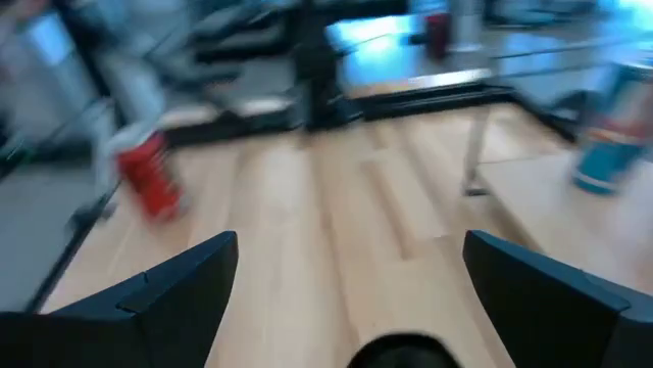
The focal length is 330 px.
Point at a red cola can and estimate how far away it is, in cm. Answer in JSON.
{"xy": [148, 175], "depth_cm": 40.4}
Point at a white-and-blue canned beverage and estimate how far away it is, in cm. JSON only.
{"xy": [617, 137], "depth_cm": 31.1}
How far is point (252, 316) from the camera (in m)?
0.329
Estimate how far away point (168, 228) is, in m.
0.444
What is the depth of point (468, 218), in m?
0.408
